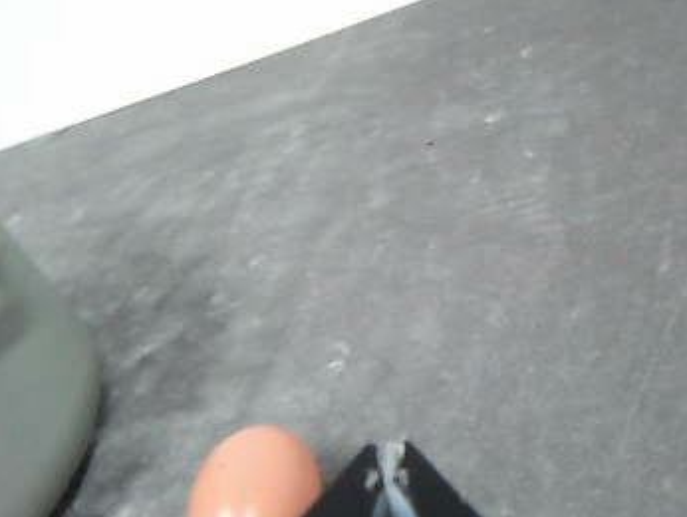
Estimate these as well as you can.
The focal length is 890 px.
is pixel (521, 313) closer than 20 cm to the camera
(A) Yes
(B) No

B

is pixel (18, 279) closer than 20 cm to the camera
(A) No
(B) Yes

A

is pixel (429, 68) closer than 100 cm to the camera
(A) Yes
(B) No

A

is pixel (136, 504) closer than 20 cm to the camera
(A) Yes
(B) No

B

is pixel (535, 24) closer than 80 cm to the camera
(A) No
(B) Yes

B

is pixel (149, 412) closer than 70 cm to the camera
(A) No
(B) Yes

B

